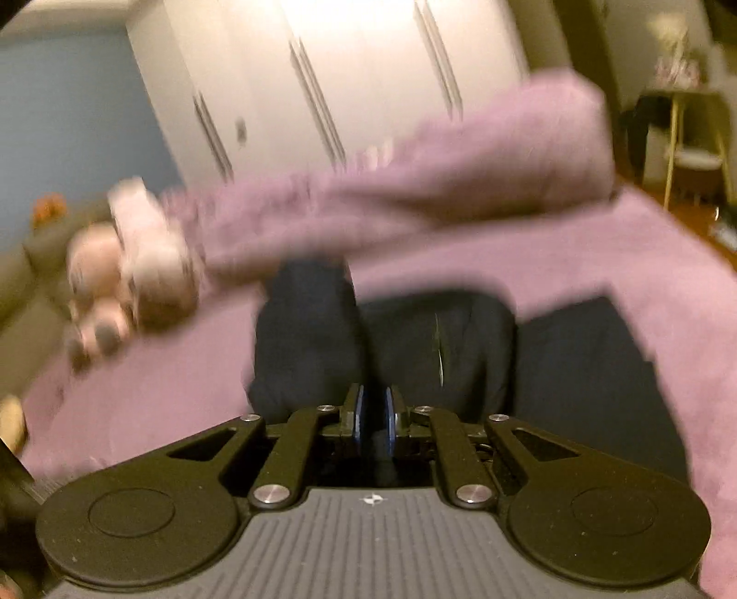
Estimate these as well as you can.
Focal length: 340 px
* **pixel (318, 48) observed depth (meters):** 1.634
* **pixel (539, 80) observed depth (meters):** 0.531
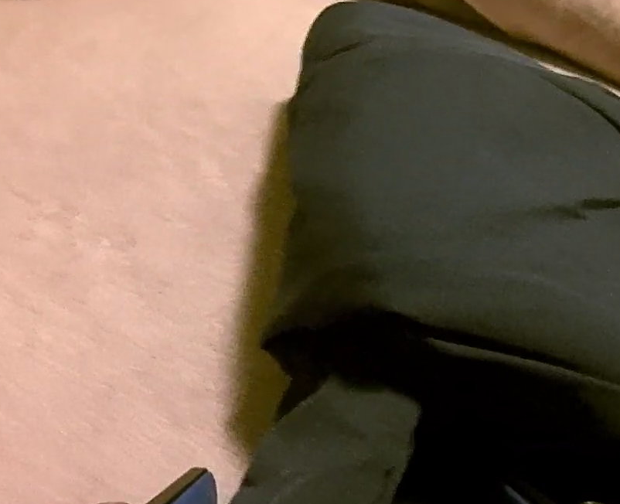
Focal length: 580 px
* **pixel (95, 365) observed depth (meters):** 0.165
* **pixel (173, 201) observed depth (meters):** 0.231
